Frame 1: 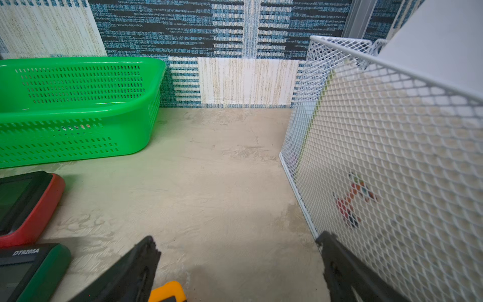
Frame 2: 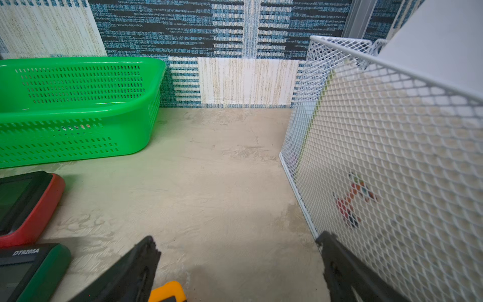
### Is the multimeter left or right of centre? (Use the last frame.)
Left.

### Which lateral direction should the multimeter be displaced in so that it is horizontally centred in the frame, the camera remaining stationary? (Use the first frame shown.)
Right.

